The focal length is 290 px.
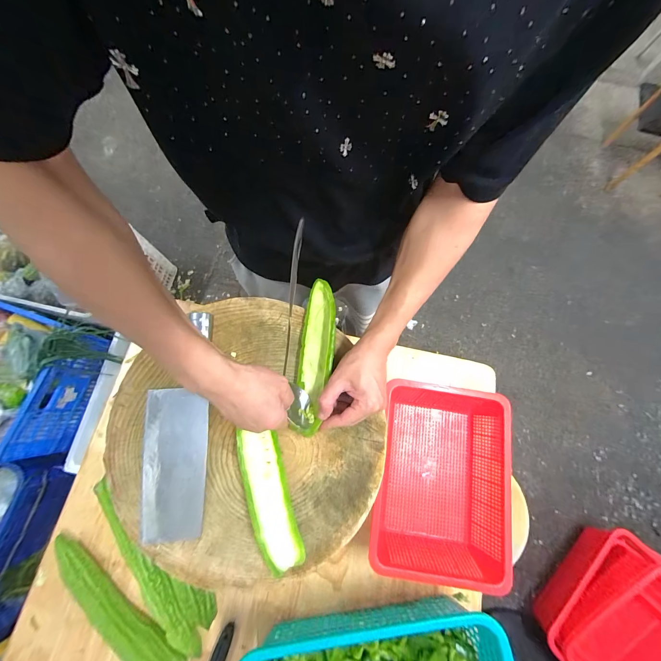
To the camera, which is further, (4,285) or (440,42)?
(4,285)

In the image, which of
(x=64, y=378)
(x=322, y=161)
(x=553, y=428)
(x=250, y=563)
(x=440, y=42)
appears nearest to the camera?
(x=440, y=42)

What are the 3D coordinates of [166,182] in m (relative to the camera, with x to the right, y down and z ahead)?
(-0.951, -0.862, 1.660)

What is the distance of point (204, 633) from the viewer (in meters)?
0.489

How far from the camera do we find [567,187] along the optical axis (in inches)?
67.49

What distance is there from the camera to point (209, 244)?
1591 mm

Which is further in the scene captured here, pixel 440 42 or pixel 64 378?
pixel 64 378

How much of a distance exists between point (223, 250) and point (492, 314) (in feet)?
4.705

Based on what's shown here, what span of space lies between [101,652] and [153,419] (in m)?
0.448

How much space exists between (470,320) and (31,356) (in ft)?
6.158

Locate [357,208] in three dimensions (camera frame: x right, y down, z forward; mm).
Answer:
(36, -161, 377)

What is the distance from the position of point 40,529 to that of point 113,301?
159.0cm

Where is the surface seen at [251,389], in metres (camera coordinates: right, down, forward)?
(-0.089, 0.066, 0.321)

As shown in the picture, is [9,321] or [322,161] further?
[9,321]

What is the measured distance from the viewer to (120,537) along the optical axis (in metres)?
0.480

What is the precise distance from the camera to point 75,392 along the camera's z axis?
1120mm

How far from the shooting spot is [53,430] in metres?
1.078

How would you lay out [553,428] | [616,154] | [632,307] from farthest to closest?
[616,154] > [632,307] > [553,428]

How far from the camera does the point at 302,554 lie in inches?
14.53

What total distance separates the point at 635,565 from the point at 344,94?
1639 millimetres

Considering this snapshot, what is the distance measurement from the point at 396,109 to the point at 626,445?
1.808 metres

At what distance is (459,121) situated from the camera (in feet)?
0.762

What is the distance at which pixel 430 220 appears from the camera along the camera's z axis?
1.157 feet
